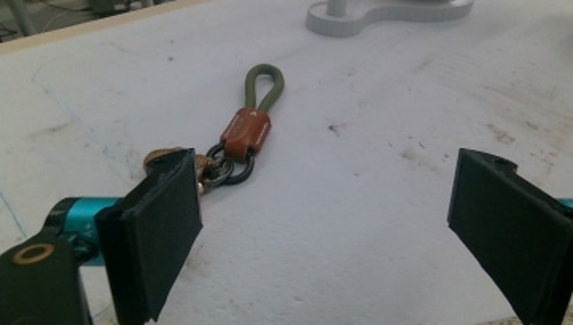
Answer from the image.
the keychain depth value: 206 mm
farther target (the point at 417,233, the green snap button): Green snap button not visible
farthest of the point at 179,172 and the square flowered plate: Can't see any square flowered plate
